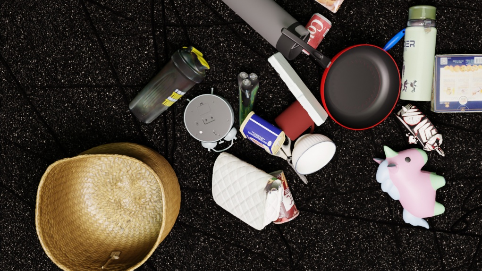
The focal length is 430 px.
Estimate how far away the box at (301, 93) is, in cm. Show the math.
Opposite edges: (273, 54), (324, 122)
True size across the view ≈ 20.7 cm
Size in the image = sqrt((324 - 273)^2 + (122 - 54)^2) = 85 px
Distance = focal length * true size / size in the image = 430 * 20.7 / 85 = 104.7 cm
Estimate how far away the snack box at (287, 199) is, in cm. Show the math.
Opposite edges: (282, 170), (286, 222)
True size across the view ≈ 13.6 cm
Size in the image = sqrt((286 - 282)^2 + (222 - 170)^2) = 52 px
Distance = focal length * true size / size in the image = 430 * 13.6 / 52 = 112.5 cm
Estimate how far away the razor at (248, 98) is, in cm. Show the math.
Opposite edges: (241, 72), (243, 121)
True size across the view ≈ 12.6 cm
Size in the image = sqrt((243 - 241)^2 + (121 - 72)^2) = 49 px
Distance = focal length * true size / size in the image = 430 * 12.6 / 49 = 110.6 cm
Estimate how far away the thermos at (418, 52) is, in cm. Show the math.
Opposite edges: (422, 5), (415, 101)
True size across the view ≈ 23.7 cm
Size in the image = sqrt((422 - 415)^2 + (101 - 5)^2) = 96 px
Distance = focal length * true size / size in the image = 430 * 23.7 / 96 = 106.2 cm
